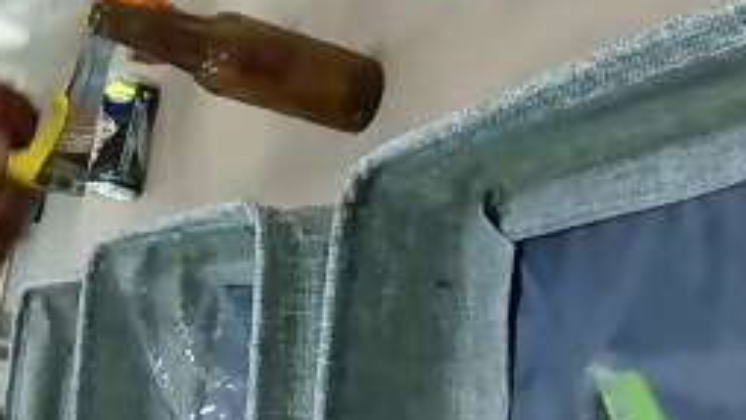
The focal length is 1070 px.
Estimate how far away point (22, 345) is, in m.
1.109
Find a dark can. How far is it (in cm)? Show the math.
Location: (130, 101)
Endpoints: (112, 198), (136, 77)
Size in the image = sqrt((136 - 112)^2 + (198 - 77)^2) = 123 px
True size ≈ 13.5 cm
Depth = focal length * true size / size in the image = 1070 * 13.5 / 123 = 117.4 cm
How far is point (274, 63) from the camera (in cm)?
66.5
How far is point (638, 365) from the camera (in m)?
0.422
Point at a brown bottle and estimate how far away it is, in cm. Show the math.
Location: (254, 63)
Endpoints: (224, 94), (247, 18)
Size in the image = sqrt((247 - 224)^2 + (94 - 18)^2) = 79 px
True size ≈ 5.0 cm
Depth = focal length * true size / size in the image = 1070 * 5.0 / 79 = 67.7 cm
